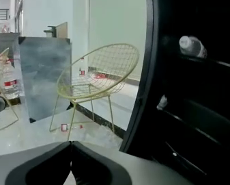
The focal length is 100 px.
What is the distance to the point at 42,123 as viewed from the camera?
31.16 inches

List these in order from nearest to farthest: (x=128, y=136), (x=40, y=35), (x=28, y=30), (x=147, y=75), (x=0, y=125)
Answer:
(x=147, y=75), (x=128, y=136), (x=0, y=125), (x=40, y=35), (x=28, y=30)

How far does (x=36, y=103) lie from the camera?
2.456 ft

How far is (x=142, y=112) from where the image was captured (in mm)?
292

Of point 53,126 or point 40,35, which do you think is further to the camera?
point 40,35

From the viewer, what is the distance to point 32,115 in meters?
0.74

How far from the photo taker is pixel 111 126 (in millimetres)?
924

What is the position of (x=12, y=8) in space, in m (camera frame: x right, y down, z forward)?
(-4.374, -4.254, 2.390)

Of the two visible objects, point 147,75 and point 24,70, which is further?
point 24,70

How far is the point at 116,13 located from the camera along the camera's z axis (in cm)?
84.4

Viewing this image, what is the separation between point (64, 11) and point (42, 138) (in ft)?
4.29

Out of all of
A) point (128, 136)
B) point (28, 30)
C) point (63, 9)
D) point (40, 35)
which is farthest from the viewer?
point (28, 30)

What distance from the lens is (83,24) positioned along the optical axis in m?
0.96

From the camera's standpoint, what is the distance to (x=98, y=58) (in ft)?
3.54

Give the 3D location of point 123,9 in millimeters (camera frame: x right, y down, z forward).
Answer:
(133, -707, 806)

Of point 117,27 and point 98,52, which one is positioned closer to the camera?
point 117,27

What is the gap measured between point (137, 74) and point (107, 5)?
710mm

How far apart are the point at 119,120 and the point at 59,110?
65.5 centimetres

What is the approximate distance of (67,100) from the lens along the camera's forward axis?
1.07 metres

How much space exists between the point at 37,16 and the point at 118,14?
4.924 ft

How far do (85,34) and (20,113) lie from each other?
1.18 meters

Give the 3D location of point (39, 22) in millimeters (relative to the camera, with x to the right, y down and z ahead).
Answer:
(-1137, -1209, 1178)

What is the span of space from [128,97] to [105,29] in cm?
68.6
